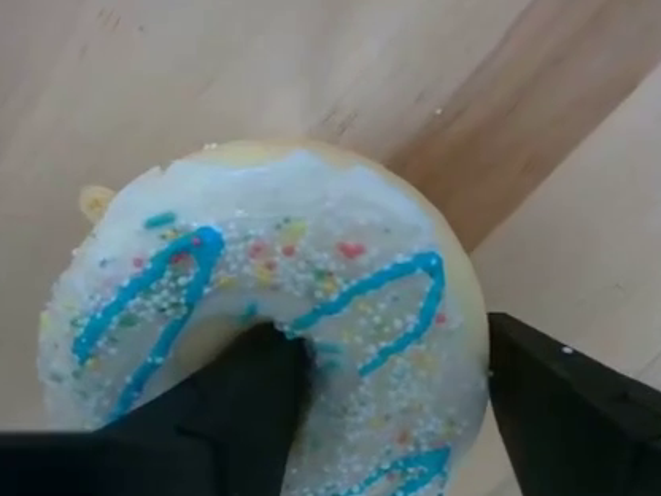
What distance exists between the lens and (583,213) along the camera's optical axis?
10.5cm

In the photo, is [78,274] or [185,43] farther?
[185,43]

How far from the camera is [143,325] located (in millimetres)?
84

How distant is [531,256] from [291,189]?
0.188 feet

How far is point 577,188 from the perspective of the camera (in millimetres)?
104

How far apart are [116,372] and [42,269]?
0.050m

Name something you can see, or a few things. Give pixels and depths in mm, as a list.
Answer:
- white donut (269, 299): 82 mm

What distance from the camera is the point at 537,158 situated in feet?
0.342

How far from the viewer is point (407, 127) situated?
0.106 m

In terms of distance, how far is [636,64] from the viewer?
0.099 metres

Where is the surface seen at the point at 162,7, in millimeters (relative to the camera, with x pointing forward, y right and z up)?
(108, -35, 50)

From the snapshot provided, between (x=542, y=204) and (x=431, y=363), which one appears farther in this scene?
(x=542, y=204)

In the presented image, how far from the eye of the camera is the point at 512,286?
0.109 metres

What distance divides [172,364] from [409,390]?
0.130 feet

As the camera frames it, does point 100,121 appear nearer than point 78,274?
No

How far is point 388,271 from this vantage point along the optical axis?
3.19 inches

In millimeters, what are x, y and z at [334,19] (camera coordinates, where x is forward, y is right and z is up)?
(105, 1, 46)

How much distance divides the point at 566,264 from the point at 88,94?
109 mm
